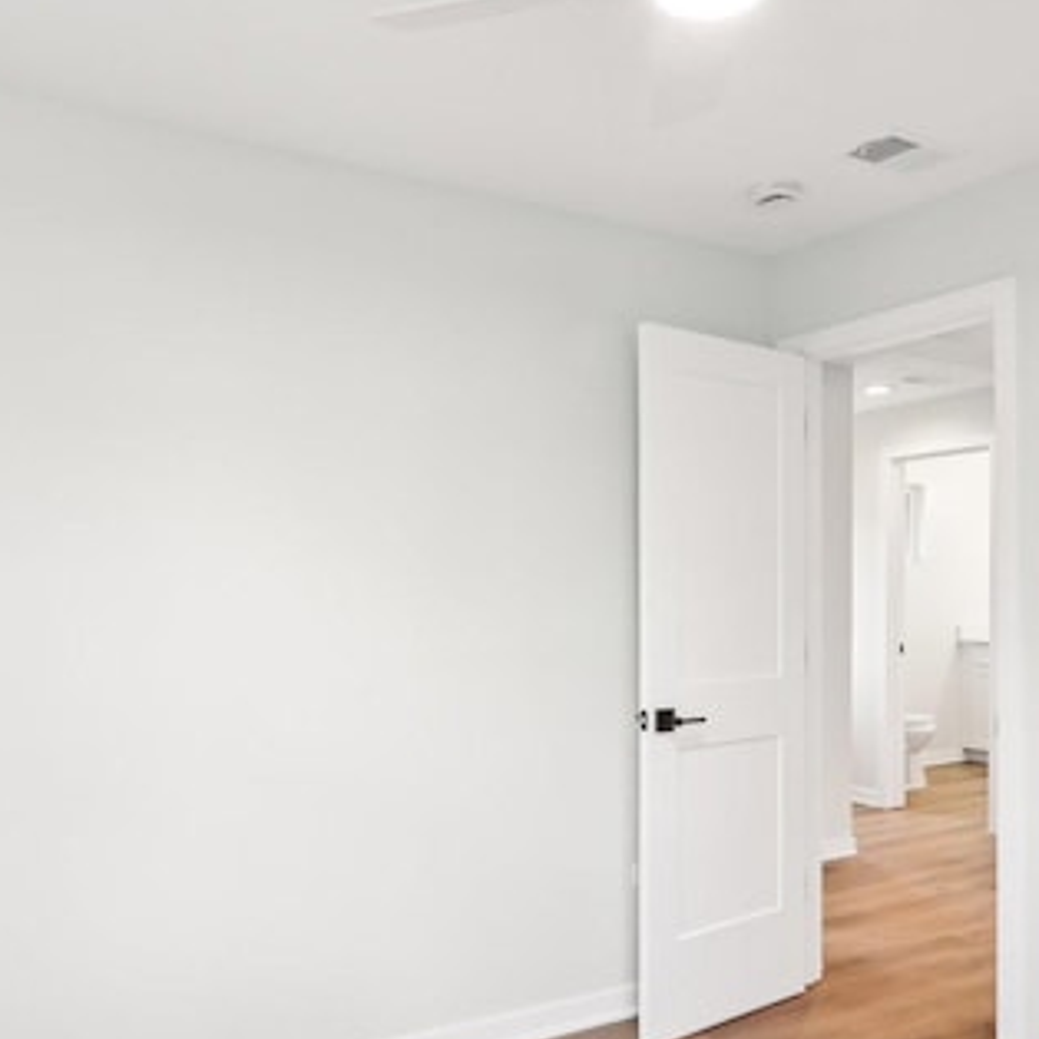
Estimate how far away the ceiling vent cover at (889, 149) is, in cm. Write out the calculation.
Endpoints: (849, 157), (917, 142)
Actual size ≈ 19.6 cm
Size in the image = √((917 − 849)² + (157 − 142)²) = 70 px
Focal length ≈ 1050 px
Depth = focal length × actual size / size in the image = 1050 × 19.6 / 70 = 294.0 cm
